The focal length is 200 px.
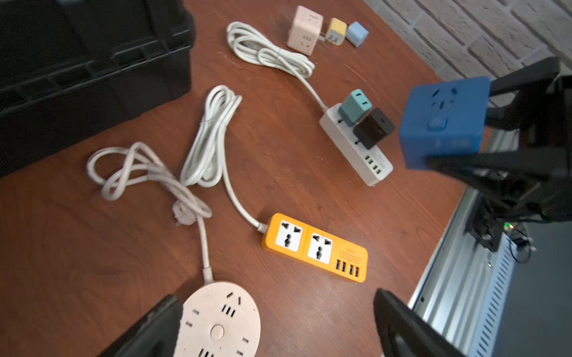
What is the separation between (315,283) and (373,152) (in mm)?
241

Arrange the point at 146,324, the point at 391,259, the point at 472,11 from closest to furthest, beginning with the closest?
the point at 146,324, the point at 391,259, the point at 472,11

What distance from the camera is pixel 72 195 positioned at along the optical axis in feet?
0.84

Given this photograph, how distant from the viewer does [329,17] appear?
532 millimetres

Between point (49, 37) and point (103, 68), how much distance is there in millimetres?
44

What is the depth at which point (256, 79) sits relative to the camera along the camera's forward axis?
400mm

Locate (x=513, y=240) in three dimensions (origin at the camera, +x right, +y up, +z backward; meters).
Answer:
(0.494, -0.125, -0.455)

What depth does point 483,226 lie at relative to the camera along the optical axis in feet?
1.42

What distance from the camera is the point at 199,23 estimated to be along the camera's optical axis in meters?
0.41

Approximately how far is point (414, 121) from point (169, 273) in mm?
328

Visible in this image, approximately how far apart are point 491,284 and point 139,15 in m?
0.68

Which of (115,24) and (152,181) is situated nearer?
(115,24)

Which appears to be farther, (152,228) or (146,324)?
(152,228)

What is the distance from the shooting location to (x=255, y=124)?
0.37m

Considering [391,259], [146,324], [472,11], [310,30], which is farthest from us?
[472,11]

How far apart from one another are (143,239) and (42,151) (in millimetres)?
156

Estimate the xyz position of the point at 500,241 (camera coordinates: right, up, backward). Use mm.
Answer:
(441, -122, -432)

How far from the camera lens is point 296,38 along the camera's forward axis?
0.43 meters

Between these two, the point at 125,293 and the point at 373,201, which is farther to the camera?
the point at 373,201

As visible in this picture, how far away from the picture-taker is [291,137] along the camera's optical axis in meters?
0.38

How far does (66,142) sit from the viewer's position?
255 millimetres

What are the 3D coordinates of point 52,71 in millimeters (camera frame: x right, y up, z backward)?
(-223, 95, -190)

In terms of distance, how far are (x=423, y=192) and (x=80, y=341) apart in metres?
0.57
